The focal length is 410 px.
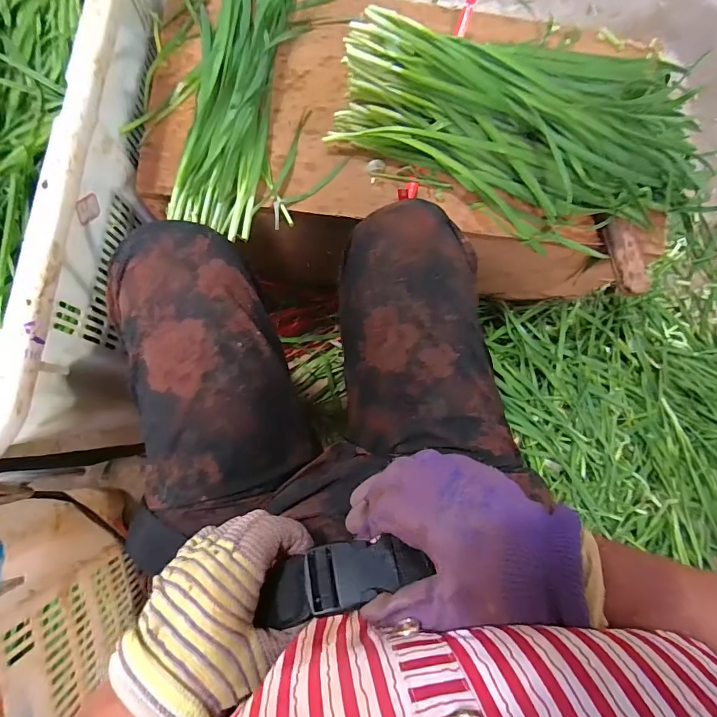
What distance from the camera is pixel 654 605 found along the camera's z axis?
19.5 cm

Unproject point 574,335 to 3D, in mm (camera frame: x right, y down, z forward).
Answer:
(360, -38, 674)

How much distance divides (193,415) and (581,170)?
0.457m

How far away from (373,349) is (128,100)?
398mm

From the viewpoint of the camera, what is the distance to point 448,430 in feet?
1.102

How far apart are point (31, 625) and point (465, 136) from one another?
649mm

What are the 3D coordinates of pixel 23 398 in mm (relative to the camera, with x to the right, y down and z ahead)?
(-272, 32, 330)

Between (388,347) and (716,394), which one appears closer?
(388,347)

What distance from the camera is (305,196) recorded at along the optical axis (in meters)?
0.463

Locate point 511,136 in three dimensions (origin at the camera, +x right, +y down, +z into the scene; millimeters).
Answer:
(165, -238, 441)

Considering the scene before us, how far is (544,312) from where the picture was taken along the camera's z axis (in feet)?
2.276

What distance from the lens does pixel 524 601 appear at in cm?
19.8

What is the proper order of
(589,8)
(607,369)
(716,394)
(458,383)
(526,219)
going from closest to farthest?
(458,383) → (526,219) → (607,369) → (716,394) → (589,8)

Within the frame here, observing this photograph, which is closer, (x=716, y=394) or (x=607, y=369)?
(x=607, y=369)

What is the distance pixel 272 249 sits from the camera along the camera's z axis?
579 millimetres

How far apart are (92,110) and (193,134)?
0.094 m

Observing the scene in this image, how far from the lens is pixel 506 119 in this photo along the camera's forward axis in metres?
0.431

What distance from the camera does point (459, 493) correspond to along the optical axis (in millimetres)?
231

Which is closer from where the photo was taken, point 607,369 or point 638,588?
point 638,588

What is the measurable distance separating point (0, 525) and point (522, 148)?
2.109 ft

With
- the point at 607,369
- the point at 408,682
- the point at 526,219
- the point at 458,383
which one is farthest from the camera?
the point at 607,369

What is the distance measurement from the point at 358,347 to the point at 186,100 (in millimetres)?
353

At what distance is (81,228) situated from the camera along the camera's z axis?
40.7 centimetres
